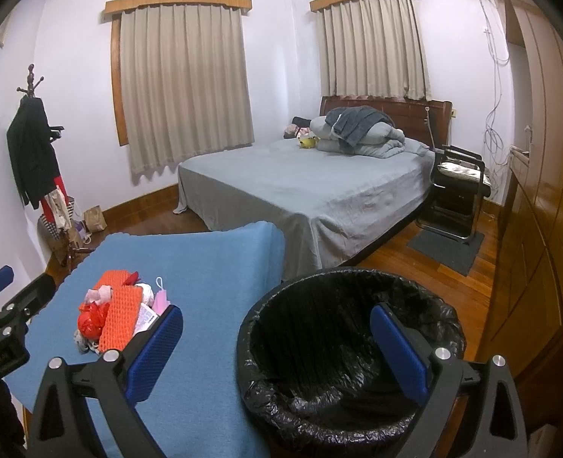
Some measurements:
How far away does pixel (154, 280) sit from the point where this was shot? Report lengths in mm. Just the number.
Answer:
459
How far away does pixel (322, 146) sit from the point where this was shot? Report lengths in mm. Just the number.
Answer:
2001
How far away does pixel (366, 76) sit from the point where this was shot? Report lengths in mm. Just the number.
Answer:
2245
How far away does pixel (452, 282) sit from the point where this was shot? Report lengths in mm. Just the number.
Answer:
1036
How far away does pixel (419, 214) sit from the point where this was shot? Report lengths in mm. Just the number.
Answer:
1728
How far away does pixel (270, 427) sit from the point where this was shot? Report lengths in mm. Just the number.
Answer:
190
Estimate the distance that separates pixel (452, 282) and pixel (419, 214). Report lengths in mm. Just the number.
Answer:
838
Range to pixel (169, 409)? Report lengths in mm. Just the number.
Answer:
213
